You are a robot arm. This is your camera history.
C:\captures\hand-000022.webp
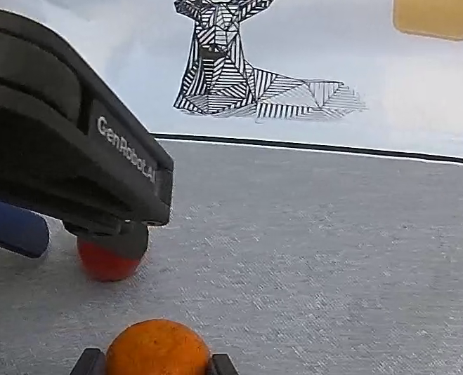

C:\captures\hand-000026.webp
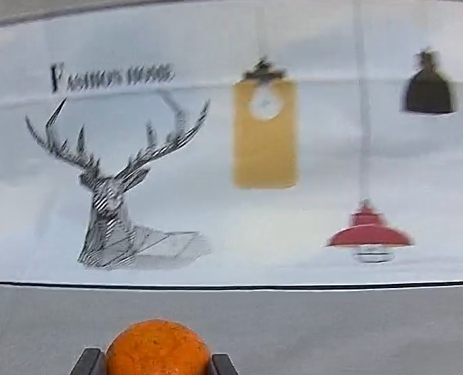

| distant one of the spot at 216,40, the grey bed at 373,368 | the spot at 216,40 |
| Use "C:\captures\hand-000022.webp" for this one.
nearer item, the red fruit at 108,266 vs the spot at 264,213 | the red fruit at 108,266 |
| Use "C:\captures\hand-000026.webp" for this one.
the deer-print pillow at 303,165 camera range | 52.2 cm |
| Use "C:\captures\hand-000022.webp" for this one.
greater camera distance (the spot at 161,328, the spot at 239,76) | the spot at 239,76 |
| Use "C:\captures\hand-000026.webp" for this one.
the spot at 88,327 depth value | 41.1 cm |
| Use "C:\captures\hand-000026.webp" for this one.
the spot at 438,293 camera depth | 42.7 cm |
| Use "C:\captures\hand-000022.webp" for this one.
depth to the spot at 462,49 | 35.4 cm |
